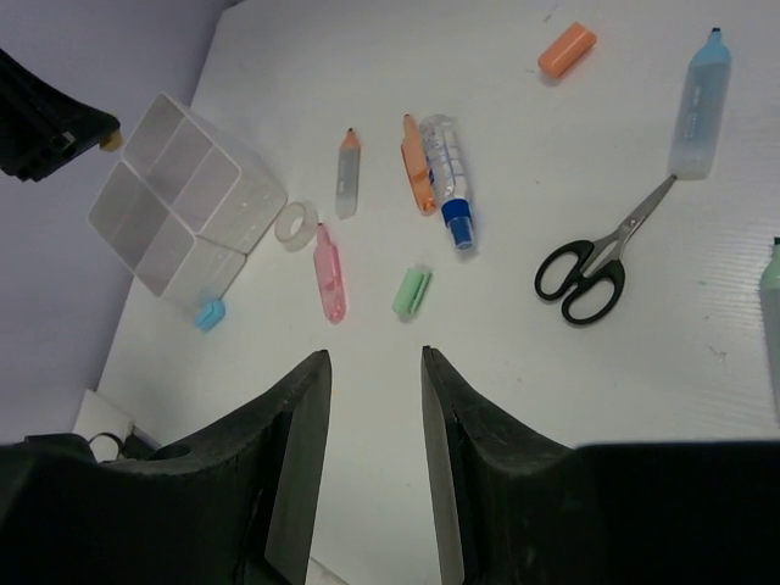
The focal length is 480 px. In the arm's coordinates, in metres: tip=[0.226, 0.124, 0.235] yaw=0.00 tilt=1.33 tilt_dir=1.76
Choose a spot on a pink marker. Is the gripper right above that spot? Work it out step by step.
Pink marker: pixel (326, 252)
Where the gripper would land: (594, 426)
Error right in the image ≈ -0.229 m
Error up in the image ≈ 0.190 m
Image right, in the arm's axes = (cos(yaw), sin(yaw)) = (cos(0.00), sin(0.00)) = (1.000, 0.000)
Image up, in the arm's axes = (-sin(yaw), cos(yaw)) = (0.000, 1.000)
Move = error right × image right + error up × image up = -0.229 × (1.000, 0.000) + 0.190 × (0.000, 1.000) = (-0.229, 0.190) m
Target = tip + move = (0.226, 0.124) + (-0.229, 0.190) = (-0.003, 0.314) m
Distance to move = √((-0.229)² + 0.190²) = 0.298 m
Lined up (within 0.02 m)? 0.298 ≥ 0.02, so no
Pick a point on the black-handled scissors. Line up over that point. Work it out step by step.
Black-handled scissors: pixel (589, 250)
Where the gripper would land: (594, 426)
Error right in the image ≈ 0.019 m
Error up in the image ≈ 0.116 m
Image right, in the arm's axes = (cos(yaw), sin(yaw)) = (cos(0.00), sin(0.00)) = (1.000, 0.000)
Image up, in the arm's axes = (-sin(yaw), cos(yaw)) = (0.000, 1.000)
Move = error right × image right + error up × image up = 0.019 × (1.000, 0.000) + 0.116 × (0.000, 1.000) = (0.019, 0.116) m
Target = tip + move = (0.226, 0.124) + (0.019, 0.116) = (0.245, 0.240) m
Distance to move = √(0.019² + 0.116²) = 0.118 m
Lined up to begin with (within 0.02 m)? 0.118 ≥ 0.02, so no
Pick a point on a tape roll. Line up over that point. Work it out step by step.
Tape roll: pixel (301, 210)
Where the gripper would land: (594, 426)
Error right in the image ≈ -0.264 m
Error up in the image ≈ 0.251 m
Image right, in the arm's axes = (cos(yaw), sin(yaw)) = (cos(0.00), sin(0.00)) = (1.000, 0.000)
Image up, in the arm's axes = (-sin(yaw), cos(yaw)) = (0.000, 1.000)
Move = error right × image right + error up × image up = -0.264 × (1.000, 0.000) + 0.251 × (0.000, 1.000) = (-0.264, 0.251) m
Target = tip + move = (0.226, 0.124) + (-0.264, 0.251) = (-0.038, 0.375) m
Distance to move = √((-0.264)² + 0.251²) = 0.364 m
Lined up to begin with (within 0.02 m)? 0.364 ≥ 0.02, so no
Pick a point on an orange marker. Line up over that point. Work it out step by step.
Orange marker: pixel (412, 152)
Where the gripper would land: (594, 426)
Error right in the image ≈ -0.116 m
Error up in the image ≈ 0.256 m
Image right, in the arm's axes = (cos(yaw), sin(yaw)) = (cos(0.00), sin(0.00)) = (1.000, 0.000)
Image up, in the arm's axes = (-sin(yaw), cos(yaw)) = (0.000, 1.000)
Move = error right × image right + error up × image up = -0.116 × (1.000, 0.000) + 0.256 × (0.000, 1.000) = (-0.116, 0.256) m
Target = tip + move = (0.226, 0.124) + (-0.116, 0.256) = (0.110, 0.380) m
Distance to move = √((-0.116)² + 0.256²) = 0.281 m
Lined up to begin with (within 0.02 m)? 0.281 ≥ 0.02, so no
